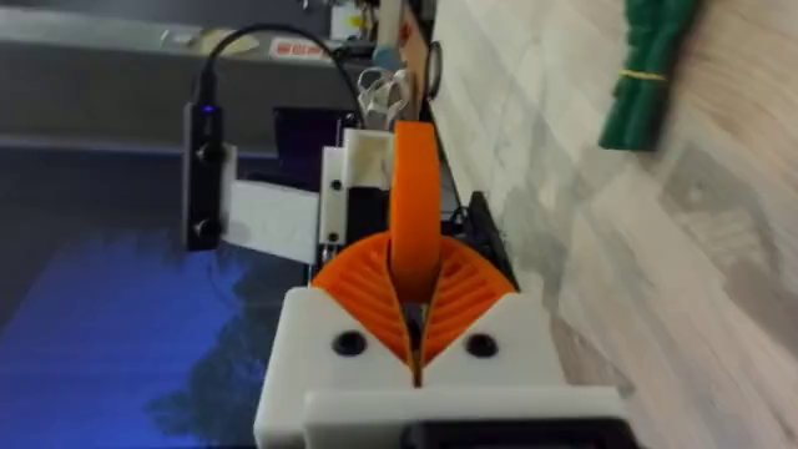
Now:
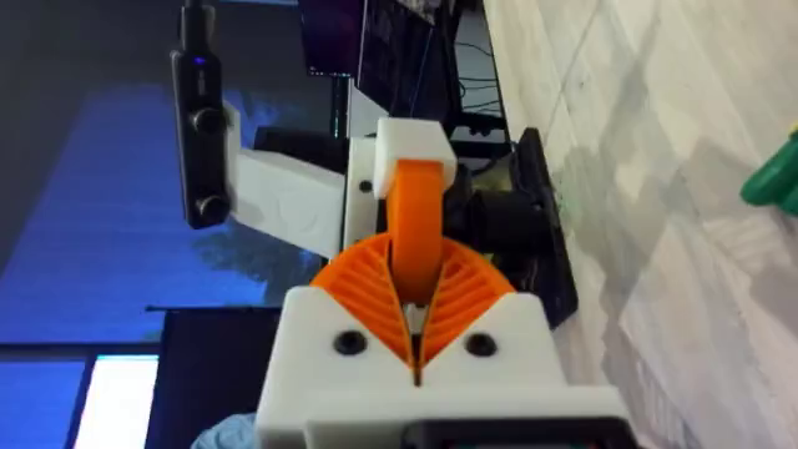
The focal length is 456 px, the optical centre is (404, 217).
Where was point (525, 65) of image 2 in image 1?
[468, 149]
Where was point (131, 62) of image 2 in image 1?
[110, 210]
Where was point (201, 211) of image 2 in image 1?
[198, 232]
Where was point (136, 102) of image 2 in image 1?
[110, 246]
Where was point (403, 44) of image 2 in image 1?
hidden
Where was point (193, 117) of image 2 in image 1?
[199, 152]
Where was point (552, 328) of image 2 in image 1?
hidden
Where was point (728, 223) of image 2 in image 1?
[610, 189]
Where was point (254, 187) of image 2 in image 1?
[245, 211]
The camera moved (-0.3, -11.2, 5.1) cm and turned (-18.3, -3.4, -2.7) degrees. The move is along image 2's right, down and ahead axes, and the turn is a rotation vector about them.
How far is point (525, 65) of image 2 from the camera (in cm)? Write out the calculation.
Match in image 1: (468, 149)
Lens distortion: small
Without the rotation = (468, 149) rotated by (18.3, 3.4, 2.7) degrees = (512, -11)
Shift in y = -11 - 65 = -76 px
Pixels from centre = -11 - 217 = -228 px
Depth = (focal length * move down - pixels from centre * move ahead) / shift = (456 * (-11.2) - (-228) * 5.1) / (-76) = (-5107.2 - (-1162.8)) / (-76) = -3944.4 / (-76) = 51.9 cm
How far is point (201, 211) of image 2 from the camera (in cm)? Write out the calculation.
Match in image 1: (198, 232)
Lens distortion: small
Without the rotation = (198, 232) rotated by (18.3, 3.4, 2.7) degrees = (225, 75)
Shift in y = 75 - 211 = -136 px
Pixels from centre = 75 - 217 = -142 px
Depth = (focal length * move down - pixels from centre * move ahead) / shift = (456 * (-11.2) - (-142) * 5.1) / (-136) = (-5107.2 - (-724.2)) / (-136) = -4383 / (-136) = 32.2 cm
